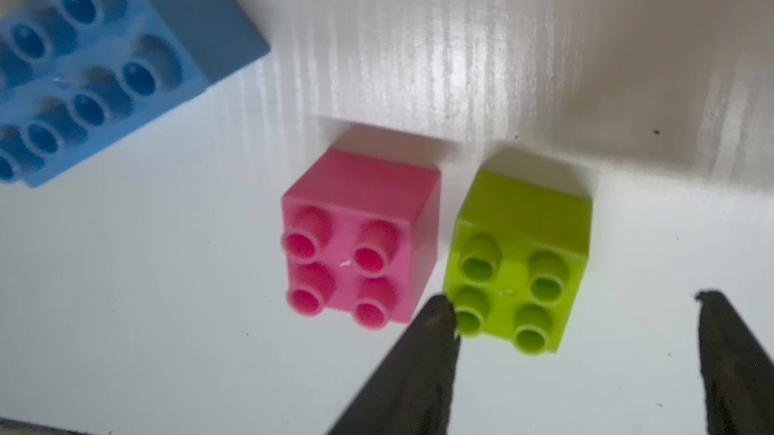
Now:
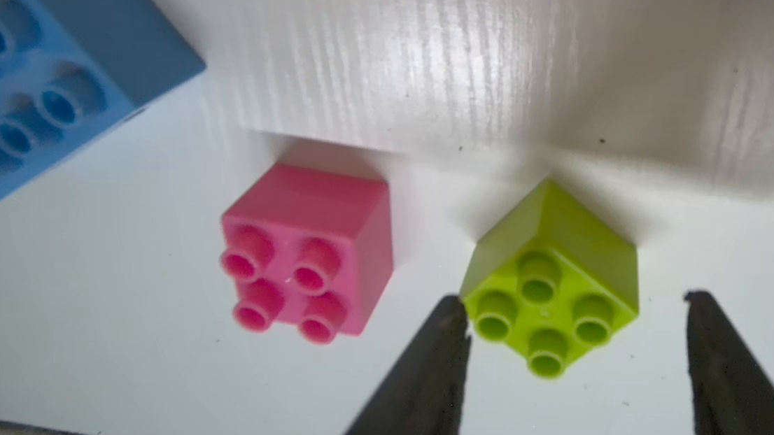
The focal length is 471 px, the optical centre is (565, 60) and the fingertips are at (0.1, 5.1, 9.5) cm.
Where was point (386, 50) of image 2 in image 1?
[452, 36]
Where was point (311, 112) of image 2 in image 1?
[370, 97]
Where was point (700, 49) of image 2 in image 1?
[756, 42]
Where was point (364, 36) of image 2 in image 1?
[433, 21]
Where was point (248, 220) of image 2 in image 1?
[310, 201]
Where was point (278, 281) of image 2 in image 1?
[332, 265]
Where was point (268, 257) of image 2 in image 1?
[326, 239]
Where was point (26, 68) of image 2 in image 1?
[106, 40]
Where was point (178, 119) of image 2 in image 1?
[237, 101]
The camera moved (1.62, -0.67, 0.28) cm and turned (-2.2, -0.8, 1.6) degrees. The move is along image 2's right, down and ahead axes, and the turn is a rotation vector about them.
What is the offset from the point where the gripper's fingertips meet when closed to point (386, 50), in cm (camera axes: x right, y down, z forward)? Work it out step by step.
Match in image 1: (452, 36)
Lens distortion: small
Corrected for the turn = (452, 36) rotated by (2.2, 0.8, -1.6) degrees = (458, 21)
Disparity in x = 458 - 386 = 72 px
Pixels from centre = 458 - 565 = -107 px
Depth = (focal length · move right - pixels from centre · move ahead) / disparity = (471 · 1.62 - (-107) · 0.28) / 72 = (763.02 - (-29.96)) / 72 = 792.98 / 72 = 11.0 cm
Right of the camera = (x - centre x) · depth / focal length = (386 - 565) · 11.0 / 471 = -4.2 cm
Down from the camera = (y - centre y) · depth / focal length = (50 - 60) · 11.0 / 471 = -0.2 cm
From the fingertips = (right, down, depth) - fingertips = (-4.2, -0.2, 11.0) - (0.1, 5.1, 9.5) = (-4.3, -5.3, 1.5) cm
Between the fingers? no
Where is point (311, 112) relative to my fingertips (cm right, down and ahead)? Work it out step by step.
Match in image 1: (370, 97)
Lens distortion: small
Corrected for the turn = (370, 97) rotated by (2.2, 0.8, -1.6) degrees = (379, 84)
Disparity in x = 379 - 311 = 68 px
Pixels from centre = 379 - 565 = -186 px
Depth = (focal length · move right - pixels from centre · move ahead) / disparity = (471 · 1.62 - (-186) · 0.28) / 68 = (763.02 - (-52.08)) / 68 = 815.1 / 68 = 12.0 cm
Right of the camera = (x - centre x) · depth / focal length = (311 - 565) · 12.0 / 471 = -6.5 cm
Down from the camera = (y - centre y) · depth / focal length = (112 - 60) · 12.0 / 471 = 1.3 cm
From the fingertips = (right, down, depth) - fingertips = (-6.5, 1.3, 12.0) - (0.1, 5.1, 9.5) = (-6.6, -3.8, 2.5) cm
Between the fingers? no
